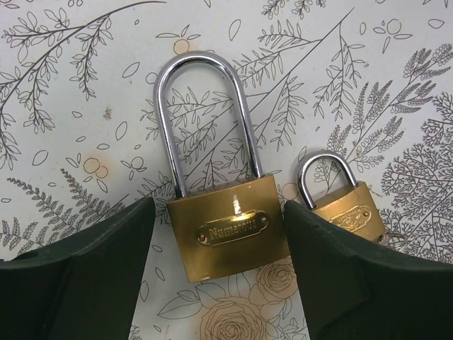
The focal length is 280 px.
<question>After a quarter turn to the left, which edge would the smaller brass padlock at <345, 209> be closer to, the top or bottom?</question>
<answer>Top</answer>
<question>Imagine a barrier running down the left edge of the frame. Which would be nearer to it sideways, the smaller brass padlock at <345, 209> or the large brass padlock at <228, 234>?</question>
<answer>The large brass padlock</answer>
